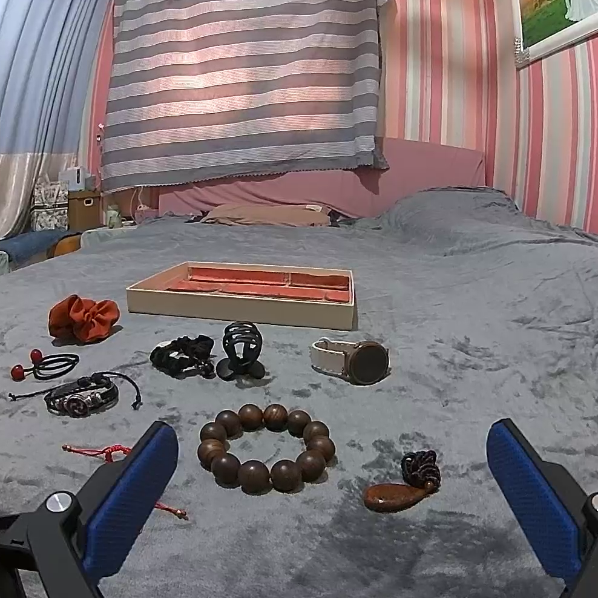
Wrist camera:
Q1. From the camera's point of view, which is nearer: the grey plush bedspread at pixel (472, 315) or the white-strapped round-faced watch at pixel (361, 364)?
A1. the white-strapped round-faced watch

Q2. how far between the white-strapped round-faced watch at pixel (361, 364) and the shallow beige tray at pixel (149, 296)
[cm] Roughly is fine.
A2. 32cm

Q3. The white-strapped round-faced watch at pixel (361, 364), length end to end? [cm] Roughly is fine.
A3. 8cm

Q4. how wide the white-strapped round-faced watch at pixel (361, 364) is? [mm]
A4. 37mm

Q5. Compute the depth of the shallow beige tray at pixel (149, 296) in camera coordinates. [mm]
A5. 487mm

